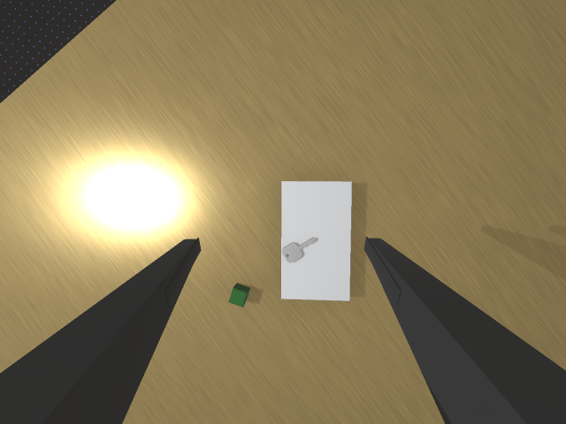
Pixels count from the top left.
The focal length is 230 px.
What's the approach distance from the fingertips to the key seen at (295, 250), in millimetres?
176 millimetres
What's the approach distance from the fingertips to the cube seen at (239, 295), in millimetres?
161 millimetres
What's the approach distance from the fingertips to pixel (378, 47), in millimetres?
307 millimetres
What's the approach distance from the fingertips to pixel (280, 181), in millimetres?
242 millimetres
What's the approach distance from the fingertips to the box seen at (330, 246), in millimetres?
179 millimetres
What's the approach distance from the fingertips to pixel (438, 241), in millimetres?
196 millimetres
